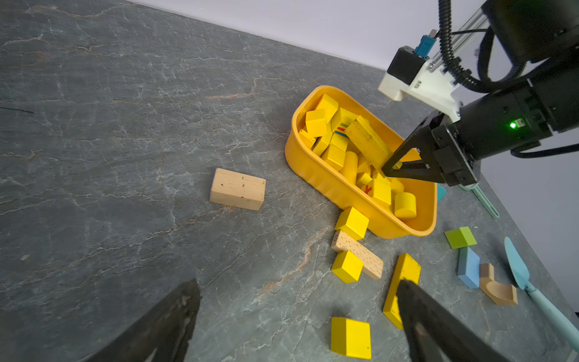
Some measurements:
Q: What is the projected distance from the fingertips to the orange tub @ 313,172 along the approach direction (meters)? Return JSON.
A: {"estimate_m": 0.191}
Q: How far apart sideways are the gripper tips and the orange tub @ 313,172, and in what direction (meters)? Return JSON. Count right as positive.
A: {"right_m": 0.030}
